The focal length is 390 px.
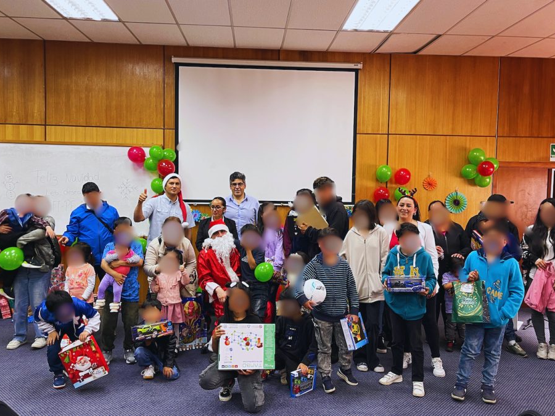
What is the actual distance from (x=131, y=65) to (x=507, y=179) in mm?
5590

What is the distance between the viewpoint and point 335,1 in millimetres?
3808

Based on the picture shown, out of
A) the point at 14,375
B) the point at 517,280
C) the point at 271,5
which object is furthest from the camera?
the point at 271,5

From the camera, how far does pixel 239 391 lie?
3026 mm

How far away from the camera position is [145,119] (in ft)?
17.1

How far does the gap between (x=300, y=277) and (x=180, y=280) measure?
114 cm

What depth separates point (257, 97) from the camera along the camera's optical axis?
5.26m

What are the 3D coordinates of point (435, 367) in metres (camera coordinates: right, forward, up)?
(1.35, 3.31, -1.36)

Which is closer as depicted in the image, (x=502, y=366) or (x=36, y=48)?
(x=502, y=366)

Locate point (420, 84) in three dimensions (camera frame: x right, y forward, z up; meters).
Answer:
(2.00, 5.41, 1.72)

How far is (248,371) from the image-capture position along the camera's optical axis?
2.74m

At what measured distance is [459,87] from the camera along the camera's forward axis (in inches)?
214

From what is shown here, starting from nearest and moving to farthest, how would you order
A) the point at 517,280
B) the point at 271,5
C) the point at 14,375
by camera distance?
the point at 517,280 < the point at 14,375 < the point at 271,5

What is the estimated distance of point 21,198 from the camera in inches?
155

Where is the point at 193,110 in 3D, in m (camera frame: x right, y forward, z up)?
(-1.12, 5.21, 1.30)

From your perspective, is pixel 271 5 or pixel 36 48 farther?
pixel 36 48

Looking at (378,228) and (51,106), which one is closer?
(378,228)

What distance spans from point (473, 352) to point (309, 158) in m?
3.21

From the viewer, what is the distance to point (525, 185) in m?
5.82

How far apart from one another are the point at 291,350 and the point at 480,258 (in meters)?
1.59

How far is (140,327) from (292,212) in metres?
1.62

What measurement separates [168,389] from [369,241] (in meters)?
1.99

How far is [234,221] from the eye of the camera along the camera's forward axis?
164 inches
